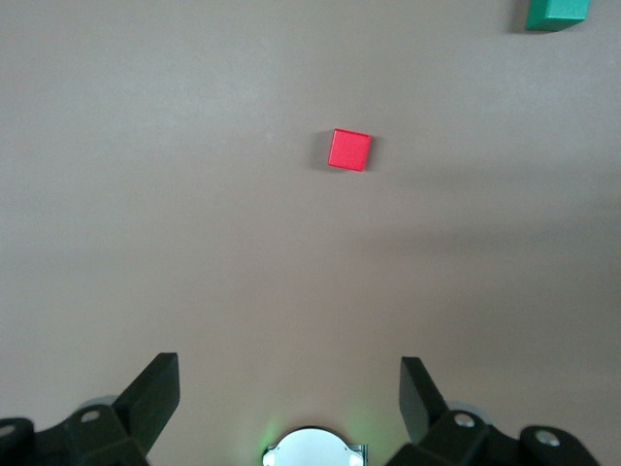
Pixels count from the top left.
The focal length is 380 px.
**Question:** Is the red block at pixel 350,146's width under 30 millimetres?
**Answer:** nope

